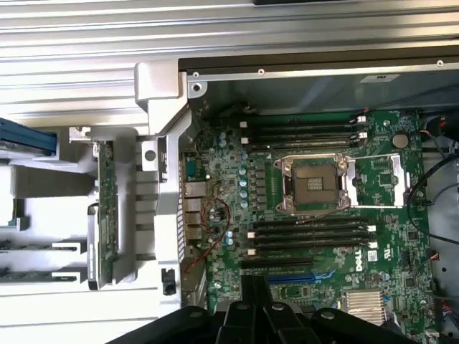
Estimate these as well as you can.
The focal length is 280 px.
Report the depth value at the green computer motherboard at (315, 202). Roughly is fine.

The camera is 36 centimeters from the green computer motherboard at (315, 202).

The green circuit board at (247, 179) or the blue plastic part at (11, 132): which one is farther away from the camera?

The green circuit board sits farther back.

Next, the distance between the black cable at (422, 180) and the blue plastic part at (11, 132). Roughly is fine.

My estimate is 46 centimeters.

